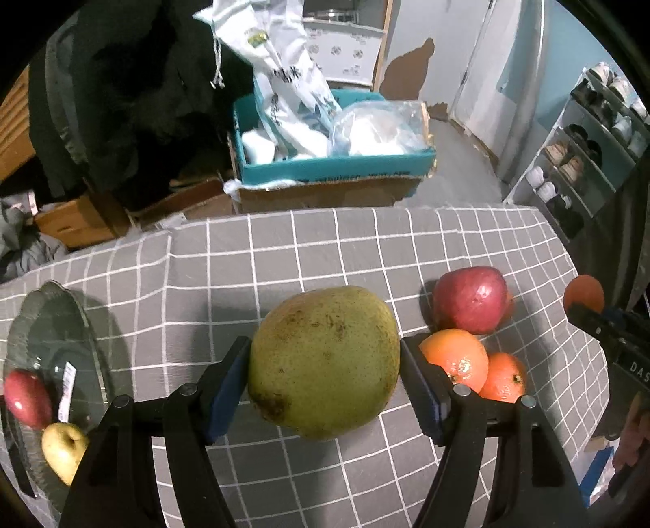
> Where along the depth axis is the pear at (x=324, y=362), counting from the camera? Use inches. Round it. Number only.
3
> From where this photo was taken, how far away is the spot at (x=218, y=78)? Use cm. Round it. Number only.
26
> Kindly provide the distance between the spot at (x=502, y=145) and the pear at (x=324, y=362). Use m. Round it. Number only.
1.75
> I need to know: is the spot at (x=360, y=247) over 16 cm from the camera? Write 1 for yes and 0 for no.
1
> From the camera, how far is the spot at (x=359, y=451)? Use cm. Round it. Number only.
16
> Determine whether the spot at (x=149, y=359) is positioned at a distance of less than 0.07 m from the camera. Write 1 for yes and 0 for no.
0
